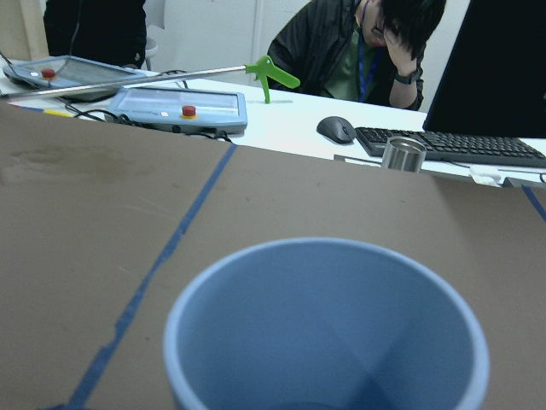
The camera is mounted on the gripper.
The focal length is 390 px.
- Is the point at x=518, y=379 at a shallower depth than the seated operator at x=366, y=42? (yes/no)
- yes
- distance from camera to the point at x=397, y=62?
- 1185 millimetres
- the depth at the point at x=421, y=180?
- 524 millimetres
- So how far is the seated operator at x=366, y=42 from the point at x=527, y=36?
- 817 millimetres
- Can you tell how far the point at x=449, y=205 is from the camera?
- 476 millimetres
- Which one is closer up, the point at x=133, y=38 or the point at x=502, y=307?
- the point at x=502, y=307
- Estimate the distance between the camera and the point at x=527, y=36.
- 532 millimetres
